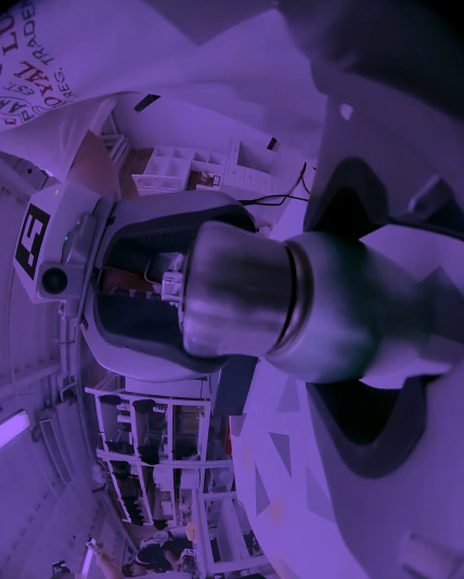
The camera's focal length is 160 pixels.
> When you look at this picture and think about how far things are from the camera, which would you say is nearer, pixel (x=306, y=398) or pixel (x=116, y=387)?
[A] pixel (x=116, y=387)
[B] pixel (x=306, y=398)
B
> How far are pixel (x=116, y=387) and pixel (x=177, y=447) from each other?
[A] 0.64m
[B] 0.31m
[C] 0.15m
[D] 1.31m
D
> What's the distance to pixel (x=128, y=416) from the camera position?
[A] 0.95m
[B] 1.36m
B
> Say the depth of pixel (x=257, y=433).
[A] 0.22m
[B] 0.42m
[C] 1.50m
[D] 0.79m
A
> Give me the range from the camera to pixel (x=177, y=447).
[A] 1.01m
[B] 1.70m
B
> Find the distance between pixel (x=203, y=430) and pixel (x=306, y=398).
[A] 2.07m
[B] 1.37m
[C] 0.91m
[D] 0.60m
A
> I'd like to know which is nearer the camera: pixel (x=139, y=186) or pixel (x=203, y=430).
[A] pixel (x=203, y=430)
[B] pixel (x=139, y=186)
A
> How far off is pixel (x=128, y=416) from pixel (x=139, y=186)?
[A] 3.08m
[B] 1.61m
A
